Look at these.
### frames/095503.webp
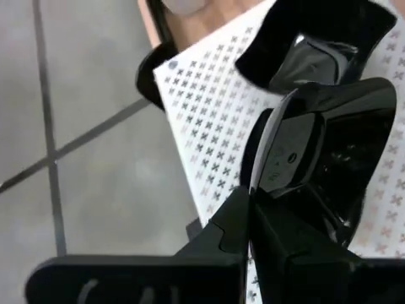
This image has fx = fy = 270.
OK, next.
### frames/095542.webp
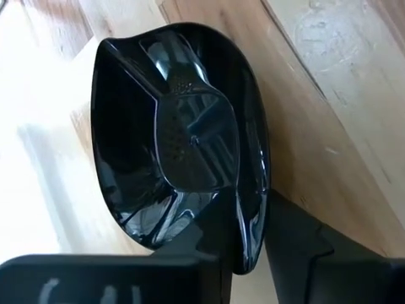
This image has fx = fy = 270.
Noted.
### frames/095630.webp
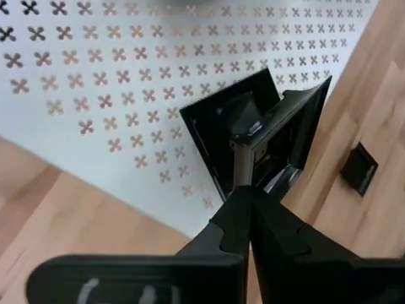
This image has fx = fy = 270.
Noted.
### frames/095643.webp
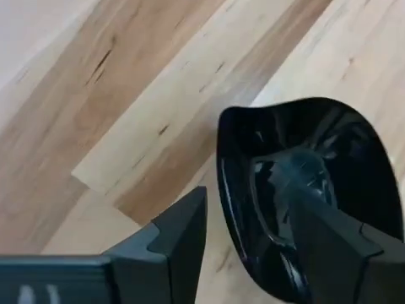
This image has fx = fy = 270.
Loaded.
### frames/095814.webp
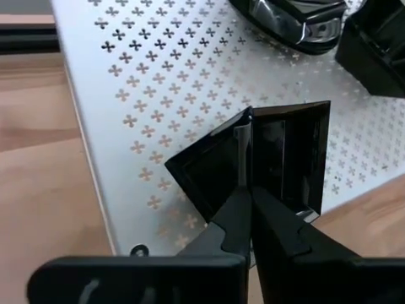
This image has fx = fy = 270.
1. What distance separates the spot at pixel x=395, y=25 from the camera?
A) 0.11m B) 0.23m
B
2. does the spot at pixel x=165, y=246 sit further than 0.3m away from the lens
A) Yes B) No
B
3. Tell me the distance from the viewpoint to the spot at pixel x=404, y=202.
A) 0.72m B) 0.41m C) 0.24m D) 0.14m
B
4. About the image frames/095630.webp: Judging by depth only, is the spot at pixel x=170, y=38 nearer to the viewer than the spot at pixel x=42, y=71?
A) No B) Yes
A
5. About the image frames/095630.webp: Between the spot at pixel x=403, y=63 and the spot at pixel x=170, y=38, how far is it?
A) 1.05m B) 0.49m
B
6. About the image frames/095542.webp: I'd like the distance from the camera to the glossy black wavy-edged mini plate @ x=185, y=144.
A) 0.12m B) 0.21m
A
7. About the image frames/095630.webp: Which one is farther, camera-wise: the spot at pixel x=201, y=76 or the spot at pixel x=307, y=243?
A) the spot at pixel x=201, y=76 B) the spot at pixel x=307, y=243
A
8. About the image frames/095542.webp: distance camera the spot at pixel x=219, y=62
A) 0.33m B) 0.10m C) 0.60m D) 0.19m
B
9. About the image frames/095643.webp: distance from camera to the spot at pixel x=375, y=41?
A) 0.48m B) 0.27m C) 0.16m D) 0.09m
C
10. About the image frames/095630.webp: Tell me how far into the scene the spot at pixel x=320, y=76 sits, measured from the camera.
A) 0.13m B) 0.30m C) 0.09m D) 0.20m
D
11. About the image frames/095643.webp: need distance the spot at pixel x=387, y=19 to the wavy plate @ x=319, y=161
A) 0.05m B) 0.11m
B
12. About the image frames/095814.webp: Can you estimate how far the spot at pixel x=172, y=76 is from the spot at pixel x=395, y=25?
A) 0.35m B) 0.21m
B
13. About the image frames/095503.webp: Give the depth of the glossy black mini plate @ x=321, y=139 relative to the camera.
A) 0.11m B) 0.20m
A
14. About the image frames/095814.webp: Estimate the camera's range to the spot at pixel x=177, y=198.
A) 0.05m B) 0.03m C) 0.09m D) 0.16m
D
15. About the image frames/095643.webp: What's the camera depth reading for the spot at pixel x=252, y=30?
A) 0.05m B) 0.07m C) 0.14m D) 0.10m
C
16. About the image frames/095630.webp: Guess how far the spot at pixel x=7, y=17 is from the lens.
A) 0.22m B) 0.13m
B
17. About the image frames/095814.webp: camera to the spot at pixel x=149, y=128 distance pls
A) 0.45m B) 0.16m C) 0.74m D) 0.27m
B
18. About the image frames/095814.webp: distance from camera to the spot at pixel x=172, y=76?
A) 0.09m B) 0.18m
B
